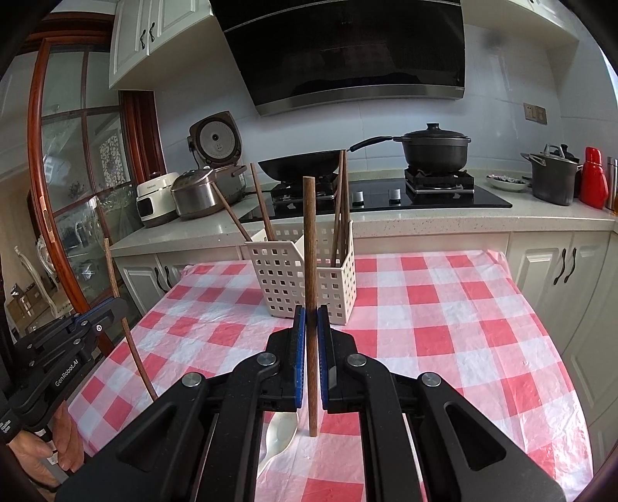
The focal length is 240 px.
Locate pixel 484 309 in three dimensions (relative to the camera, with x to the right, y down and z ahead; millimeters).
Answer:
(293, 92, 317)

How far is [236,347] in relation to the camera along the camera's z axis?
0.352 meters

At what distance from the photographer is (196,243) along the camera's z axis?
64.5cm

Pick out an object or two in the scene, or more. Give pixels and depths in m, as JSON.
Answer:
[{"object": "white perforated basket", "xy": [287, 278], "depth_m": 0.356}, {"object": "white spoon", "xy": [279, 432], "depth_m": 0.211}]

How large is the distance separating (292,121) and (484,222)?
2.962 ft

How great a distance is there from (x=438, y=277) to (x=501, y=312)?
15.4cm

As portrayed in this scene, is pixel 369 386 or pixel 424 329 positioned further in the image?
pixel 424 329

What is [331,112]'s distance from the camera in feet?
3.026

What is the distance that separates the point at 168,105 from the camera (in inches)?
40.33

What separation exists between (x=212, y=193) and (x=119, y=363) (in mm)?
694

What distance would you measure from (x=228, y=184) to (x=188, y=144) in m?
0.527

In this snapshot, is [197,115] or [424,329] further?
[197,115]

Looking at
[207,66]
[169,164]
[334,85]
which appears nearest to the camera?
[334,85]

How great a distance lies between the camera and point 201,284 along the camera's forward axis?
1.865ft

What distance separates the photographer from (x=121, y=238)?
1189 millimetres

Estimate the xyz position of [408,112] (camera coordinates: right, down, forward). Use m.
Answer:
(0.428, -0.627, 0.846)

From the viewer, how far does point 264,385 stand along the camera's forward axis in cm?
6.7

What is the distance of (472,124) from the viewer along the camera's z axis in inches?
30.90
